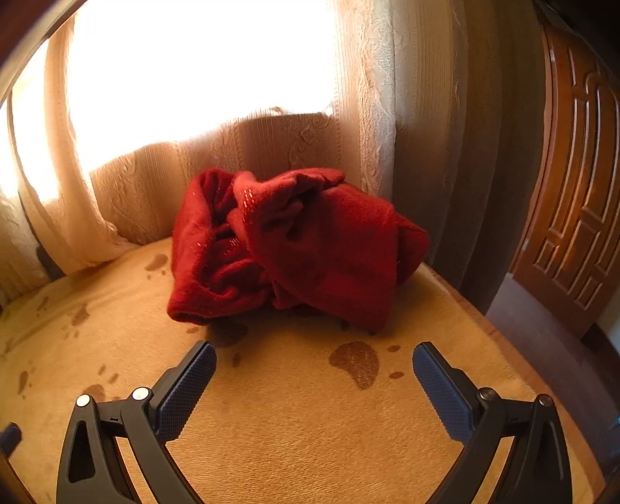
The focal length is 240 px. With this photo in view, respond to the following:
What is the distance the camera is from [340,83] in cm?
29.0

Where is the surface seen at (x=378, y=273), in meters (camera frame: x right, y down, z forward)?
(0.051, -0.001, 0.185)

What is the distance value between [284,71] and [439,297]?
39.1cm

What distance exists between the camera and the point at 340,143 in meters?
0.366

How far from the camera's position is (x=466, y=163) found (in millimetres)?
399

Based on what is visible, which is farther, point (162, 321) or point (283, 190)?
point (162, 321)

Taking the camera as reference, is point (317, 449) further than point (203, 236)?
No

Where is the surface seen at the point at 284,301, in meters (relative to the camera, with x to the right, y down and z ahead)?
(-0.023, 0.021, 0.183)

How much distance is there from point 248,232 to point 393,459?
0.181 meters

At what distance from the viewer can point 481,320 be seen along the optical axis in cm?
19.3

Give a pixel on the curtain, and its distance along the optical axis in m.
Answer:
[154, 186], 0.309 m

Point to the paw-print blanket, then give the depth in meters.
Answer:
(294, 426), 0.137 meters

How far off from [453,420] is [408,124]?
1.527 feet

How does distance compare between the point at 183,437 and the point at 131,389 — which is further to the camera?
the point at 131,389

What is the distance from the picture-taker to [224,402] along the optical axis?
5.88 inches

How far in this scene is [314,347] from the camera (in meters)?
0.189

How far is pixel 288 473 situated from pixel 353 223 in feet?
0.629

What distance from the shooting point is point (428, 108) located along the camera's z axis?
1.079 ft

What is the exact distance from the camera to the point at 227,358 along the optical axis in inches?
7.11
